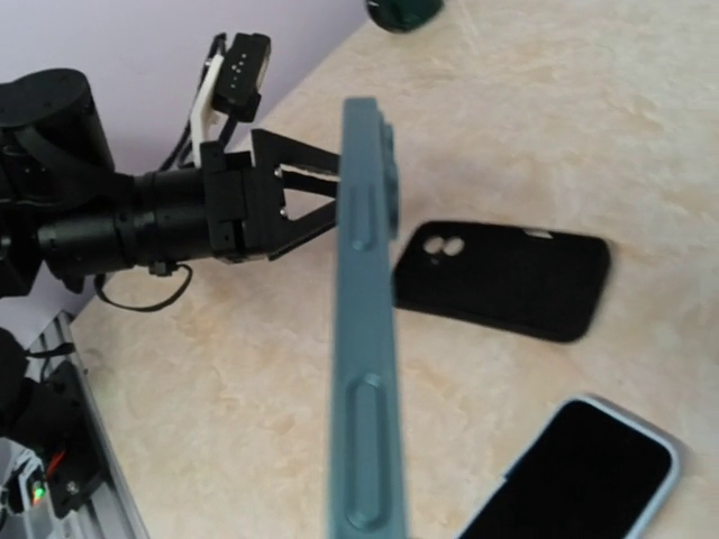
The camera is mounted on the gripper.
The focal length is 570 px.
The depth of the point at (181, 471) is 0.43 m.
The point at (305, 149) lies at roughly 0.31 m from the camera.
Along the camera's viewing axis, the point at (372, 318) is 0.07 m out.
